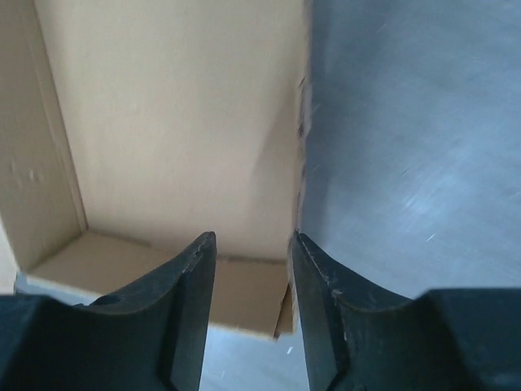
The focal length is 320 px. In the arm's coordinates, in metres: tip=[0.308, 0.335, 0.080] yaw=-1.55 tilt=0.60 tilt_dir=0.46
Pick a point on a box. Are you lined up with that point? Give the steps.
Box: at (152, 114)
Spot straight below the gripper: (280, 196)
Gap right in the image ≈ -0.086 m
Gap up in the image ≈ 0.050 m
Image right, in the arm's axes = (cos(yaw), sin(yaw)) = (cos(-1.55), sin(-1.55)) = (0.021, -1.000)
Image up, in the arm's axes = (-sin(yaw), cos(yaw)) = (1.000, 0.021)
Move = gap right * image right + gap up * image up = -0.086 * (0.021, -1.000) + 0.050 * (1.000, 0.021) = (0.048, 0.087) m
Target = tip + move = (0.308, 0.335) + (0.048, 0.087) = (0.356, 0.422) m
Distance to move = sqrt(0.048^2 + 0.087^2) = 0.099 m
Lined up (within 0.02 m)? 0.099 >= 0.02, so no
